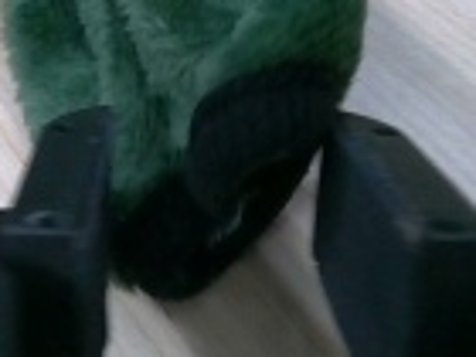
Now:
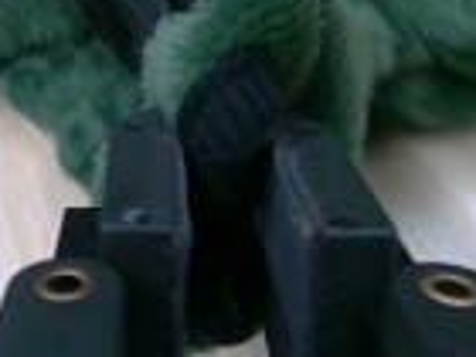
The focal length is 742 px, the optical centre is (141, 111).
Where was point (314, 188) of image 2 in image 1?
on the gripper
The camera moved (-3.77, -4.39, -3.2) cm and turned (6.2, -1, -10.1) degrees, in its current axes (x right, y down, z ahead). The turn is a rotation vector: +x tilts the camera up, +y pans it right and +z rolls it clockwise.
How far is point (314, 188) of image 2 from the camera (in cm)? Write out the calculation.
Match in image 1: it moves with the camera, so can't triangulate
Depth by eye ~ 7.8 cm
